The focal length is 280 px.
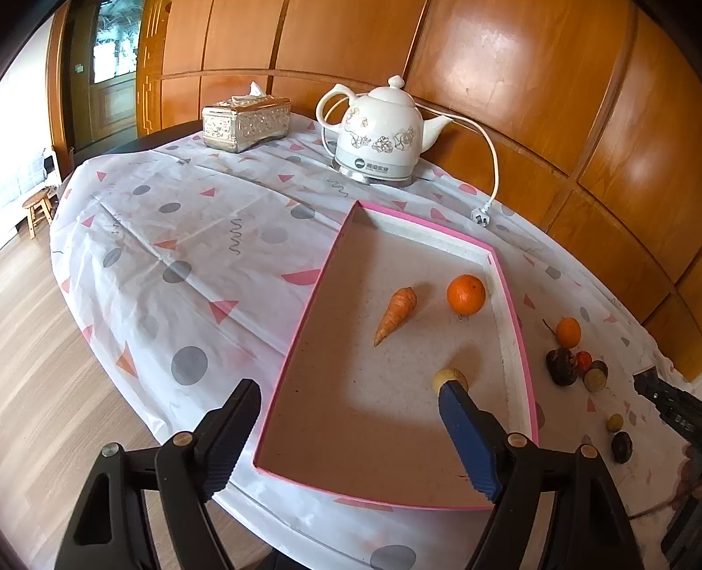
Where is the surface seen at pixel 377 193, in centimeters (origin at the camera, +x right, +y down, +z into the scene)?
(4.1, -14.1, 41.1)

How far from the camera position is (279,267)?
0.852ft

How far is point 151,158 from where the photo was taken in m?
0.419

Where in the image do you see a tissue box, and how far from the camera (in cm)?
[246, 122], 44.7 cm

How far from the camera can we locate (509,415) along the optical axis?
0.187 m

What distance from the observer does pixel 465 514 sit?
127mm

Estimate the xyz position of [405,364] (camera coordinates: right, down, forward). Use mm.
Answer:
(43, 62, 207)

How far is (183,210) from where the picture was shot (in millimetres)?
303

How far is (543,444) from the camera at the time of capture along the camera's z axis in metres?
0.175

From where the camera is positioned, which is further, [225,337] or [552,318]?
[552,318]

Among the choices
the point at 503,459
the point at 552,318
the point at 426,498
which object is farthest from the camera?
the point at 552,318

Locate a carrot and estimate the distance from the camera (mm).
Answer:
(395, 314), 223 mm

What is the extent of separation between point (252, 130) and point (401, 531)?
0.629 meters

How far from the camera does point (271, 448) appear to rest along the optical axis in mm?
141

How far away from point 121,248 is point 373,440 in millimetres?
321

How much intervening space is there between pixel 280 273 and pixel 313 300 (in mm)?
68

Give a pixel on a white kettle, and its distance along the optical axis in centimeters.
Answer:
[378,134], 39.2 centimeters

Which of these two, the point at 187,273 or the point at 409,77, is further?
the point at 409,77

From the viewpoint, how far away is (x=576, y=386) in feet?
0.774

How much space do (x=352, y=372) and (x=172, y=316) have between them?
15.3cm
